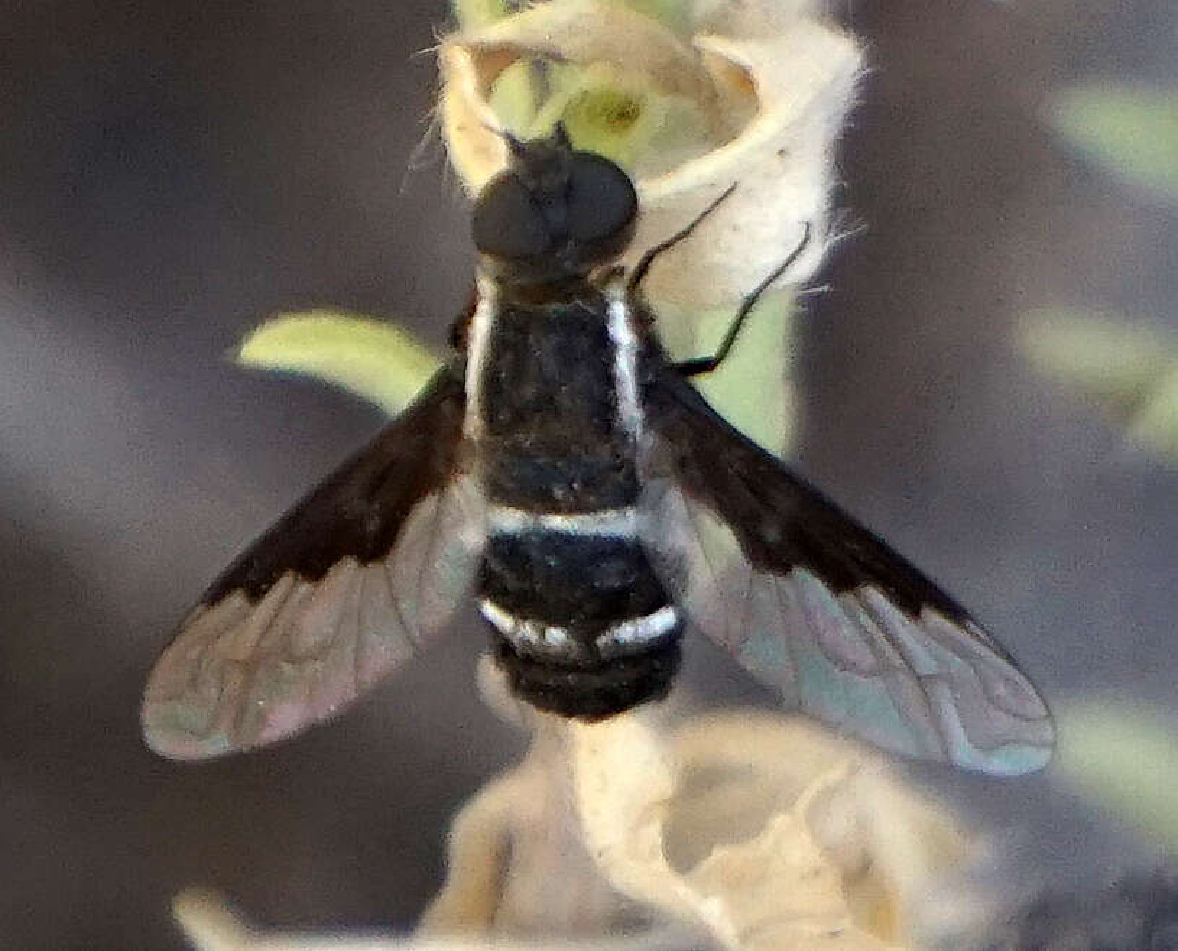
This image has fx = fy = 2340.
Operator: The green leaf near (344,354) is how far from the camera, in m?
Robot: Roughly 0.041 meters.
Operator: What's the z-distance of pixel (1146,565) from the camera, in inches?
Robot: That's 2.0 inches.
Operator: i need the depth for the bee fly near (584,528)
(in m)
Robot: 0.040 meters.
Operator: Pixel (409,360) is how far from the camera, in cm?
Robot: About 4.2 centimeters from the camera.
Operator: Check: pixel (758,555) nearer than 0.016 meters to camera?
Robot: no
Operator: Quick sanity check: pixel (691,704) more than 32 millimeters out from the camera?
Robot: yes
